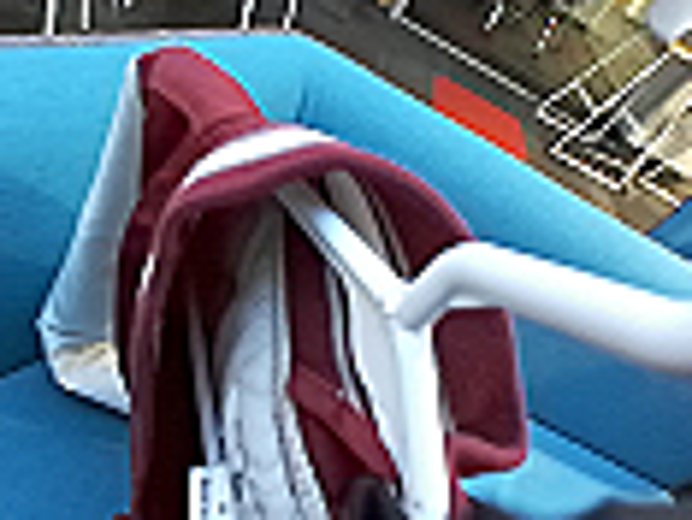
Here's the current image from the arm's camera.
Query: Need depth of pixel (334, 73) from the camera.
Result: 73.8 cm, roughly.
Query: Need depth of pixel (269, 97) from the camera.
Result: 68.6 cm, roughly.
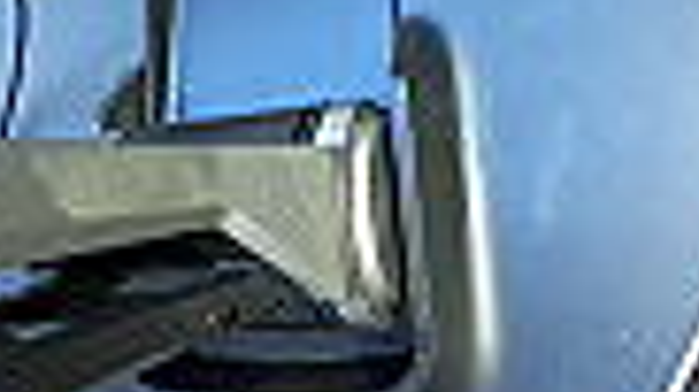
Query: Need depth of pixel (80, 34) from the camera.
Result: 49.6 cm, roughly.
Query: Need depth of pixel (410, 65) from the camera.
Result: 40.0 cm, roughly.
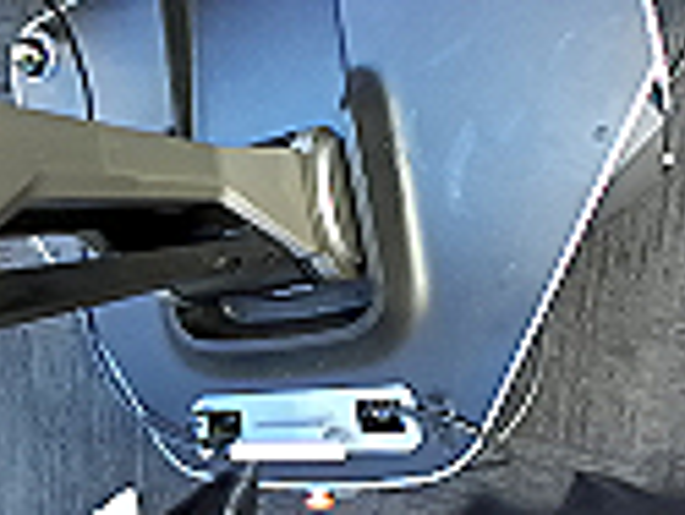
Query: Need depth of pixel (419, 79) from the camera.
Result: 40.1 cm, roughly.
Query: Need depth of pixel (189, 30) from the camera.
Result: 52.3 cm, roughly.
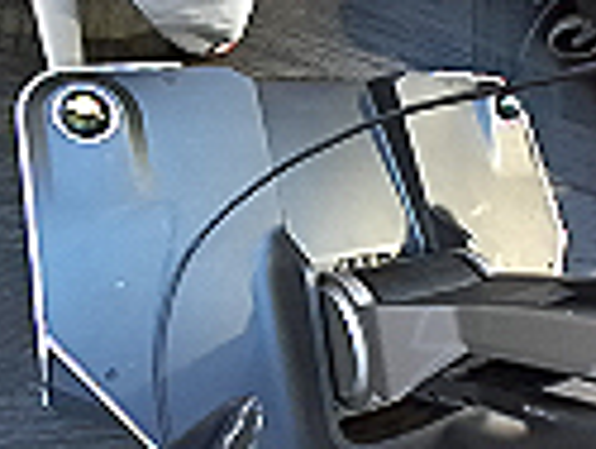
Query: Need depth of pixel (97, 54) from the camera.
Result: 67.2 cm, roughly.
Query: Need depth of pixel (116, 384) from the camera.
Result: 35.4 cm, roughly.
